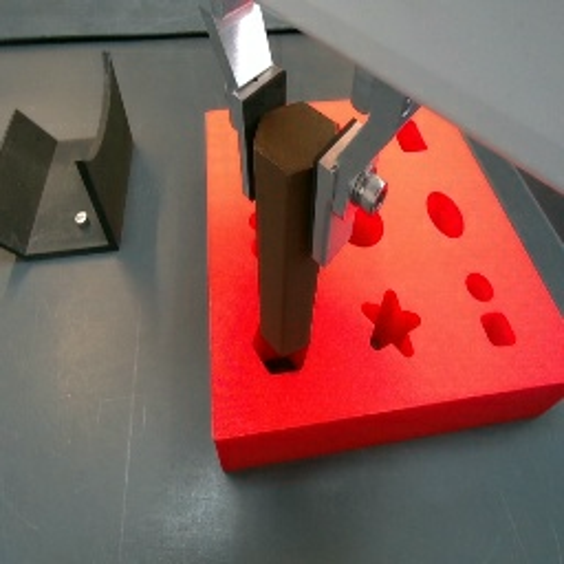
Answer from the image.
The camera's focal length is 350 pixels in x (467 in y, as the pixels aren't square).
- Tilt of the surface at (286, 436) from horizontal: 89°
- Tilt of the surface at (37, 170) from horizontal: 59°
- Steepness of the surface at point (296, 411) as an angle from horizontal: 1°
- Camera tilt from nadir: 36°
